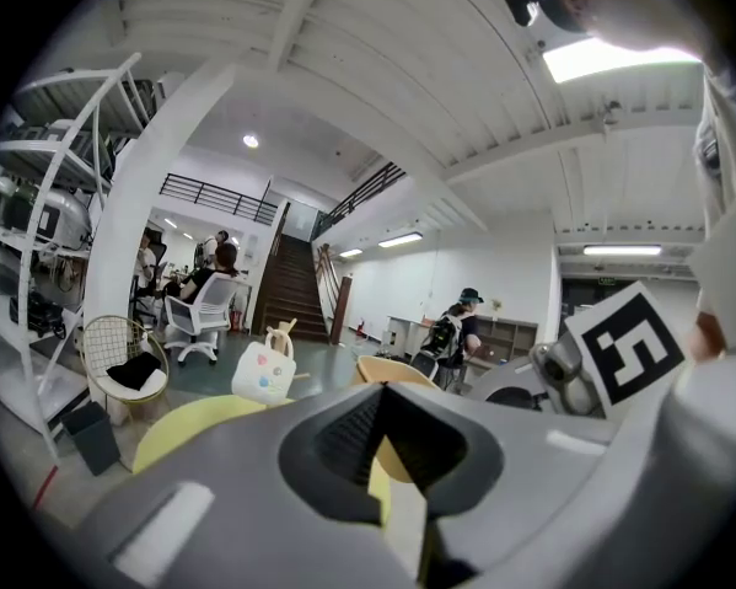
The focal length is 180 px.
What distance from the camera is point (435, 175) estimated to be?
1.692 m

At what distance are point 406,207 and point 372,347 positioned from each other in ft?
8.375

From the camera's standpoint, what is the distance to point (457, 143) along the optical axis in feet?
4.522

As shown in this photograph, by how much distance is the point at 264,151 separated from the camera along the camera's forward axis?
4.520 m

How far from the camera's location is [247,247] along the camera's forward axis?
5304 millimetres

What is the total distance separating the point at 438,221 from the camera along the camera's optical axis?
9.844ft

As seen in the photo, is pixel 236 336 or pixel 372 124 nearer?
pixel 372 124

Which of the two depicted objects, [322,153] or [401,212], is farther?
[322,153]

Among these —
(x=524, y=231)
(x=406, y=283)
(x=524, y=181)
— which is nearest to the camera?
(x=524, y=181)

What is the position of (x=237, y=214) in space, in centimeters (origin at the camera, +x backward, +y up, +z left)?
(-502.8, 254.8, 419.5)

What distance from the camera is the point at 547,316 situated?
62.90 inches

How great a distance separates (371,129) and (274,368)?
6.239 feet

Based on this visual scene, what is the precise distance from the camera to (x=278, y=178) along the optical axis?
238.79 inches

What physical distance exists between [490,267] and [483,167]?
141.5 cm

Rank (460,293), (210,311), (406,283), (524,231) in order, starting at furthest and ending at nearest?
(406,283)
(460,293)
(524,231)
(210,311)

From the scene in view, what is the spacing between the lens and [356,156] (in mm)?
4824

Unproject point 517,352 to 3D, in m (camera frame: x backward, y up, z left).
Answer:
(-1.753, -0.688, -1.759)

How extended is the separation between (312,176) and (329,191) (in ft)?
2.572

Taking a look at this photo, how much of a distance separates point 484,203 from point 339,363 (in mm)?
2914

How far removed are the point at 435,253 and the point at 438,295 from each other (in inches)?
31.73

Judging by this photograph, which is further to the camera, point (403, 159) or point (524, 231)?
point (524, 231)

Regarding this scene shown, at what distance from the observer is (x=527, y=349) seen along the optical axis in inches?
65.62

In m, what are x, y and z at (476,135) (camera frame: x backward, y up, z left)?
(-1.222, 1.462, -0.970)
